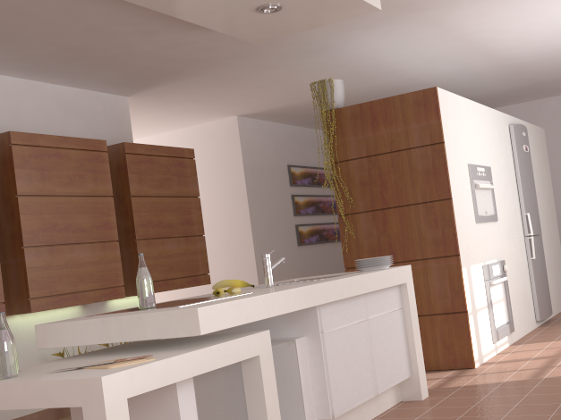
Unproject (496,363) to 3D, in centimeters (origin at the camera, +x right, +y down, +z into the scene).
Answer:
(153, 109, 553)

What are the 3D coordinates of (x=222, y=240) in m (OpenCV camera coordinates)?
(-0.62, 0.33, 8.56)

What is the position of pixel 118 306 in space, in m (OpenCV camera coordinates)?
(-1.30, 0.79, 6.50)

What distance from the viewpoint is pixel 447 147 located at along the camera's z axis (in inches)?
220

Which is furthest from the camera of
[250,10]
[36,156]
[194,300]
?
[36,156]

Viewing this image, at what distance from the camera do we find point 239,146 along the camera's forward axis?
8.43 m

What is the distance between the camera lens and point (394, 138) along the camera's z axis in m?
5.71

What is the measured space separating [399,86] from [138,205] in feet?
9.99

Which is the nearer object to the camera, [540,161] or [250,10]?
[250,10]

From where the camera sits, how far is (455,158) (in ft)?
18.8

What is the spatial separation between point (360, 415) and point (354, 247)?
1.90 metres

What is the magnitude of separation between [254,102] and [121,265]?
8.25ft

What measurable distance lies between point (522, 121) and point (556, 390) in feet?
13.2

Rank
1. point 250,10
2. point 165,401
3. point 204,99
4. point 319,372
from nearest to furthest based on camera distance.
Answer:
1. point 165,401
2. point 319,372
3. point 250,10
4. point 204,99

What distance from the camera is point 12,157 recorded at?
17.5 feet

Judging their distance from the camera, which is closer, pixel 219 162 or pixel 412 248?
pixel 412 248

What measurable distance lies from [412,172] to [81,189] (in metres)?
2.38

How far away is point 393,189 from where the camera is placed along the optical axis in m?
5.72

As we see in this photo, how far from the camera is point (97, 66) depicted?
19.3 ft

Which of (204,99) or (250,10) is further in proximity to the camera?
(204,99)

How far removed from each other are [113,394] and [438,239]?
11.4ft

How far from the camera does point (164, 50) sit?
5669 mm

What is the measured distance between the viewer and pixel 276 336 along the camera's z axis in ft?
12.7
